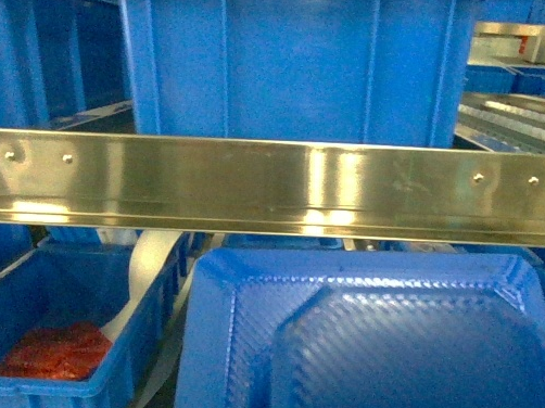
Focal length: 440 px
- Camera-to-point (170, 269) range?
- In this image, the depth of point (170, 269) is roughly 1.052 metres.
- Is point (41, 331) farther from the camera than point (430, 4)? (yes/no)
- Yes.
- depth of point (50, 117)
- The range from the camera to point (50, 117) is 0.502 metres.
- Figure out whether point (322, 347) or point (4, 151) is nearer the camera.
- In the comparison between point (4, 151) and point (322, 347), the closer to the camera is point (322, 347).
